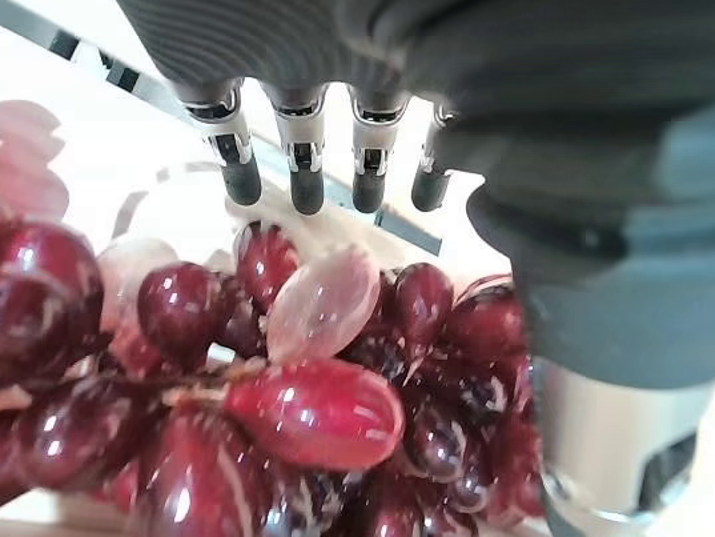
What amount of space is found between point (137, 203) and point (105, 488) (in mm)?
88

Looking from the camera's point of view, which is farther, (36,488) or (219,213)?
(219,213)

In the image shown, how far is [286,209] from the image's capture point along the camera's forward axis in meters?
0.172

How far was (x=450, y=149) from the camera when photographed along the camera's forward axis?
0.211 ft

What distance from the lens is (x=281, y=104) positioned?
0.123 meters

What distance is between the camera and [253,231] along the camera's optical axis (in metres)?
0.130

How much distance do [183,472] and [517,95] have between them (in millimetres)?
82

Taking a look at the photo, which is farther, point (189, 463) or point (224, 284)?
point (224, 284)

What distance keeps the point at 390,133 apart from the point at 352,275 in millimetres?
60

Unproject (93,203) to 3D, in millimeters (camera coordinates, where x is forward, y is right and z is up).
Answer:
(130, -83, 20)

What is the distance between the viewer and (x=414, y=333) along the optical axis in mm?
128

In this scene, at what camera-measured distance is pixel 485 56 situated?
5.1cm

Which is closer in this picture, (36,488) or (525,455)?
(36,488)

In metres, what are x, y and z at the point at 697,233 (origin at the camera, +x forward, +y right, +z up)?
(0.051, 0.039, 0.004)

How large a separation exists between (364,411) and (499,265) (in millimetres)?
129

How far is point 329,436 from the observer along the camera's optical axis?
0.292ft

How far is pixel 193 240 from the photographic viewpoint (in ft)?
0.472
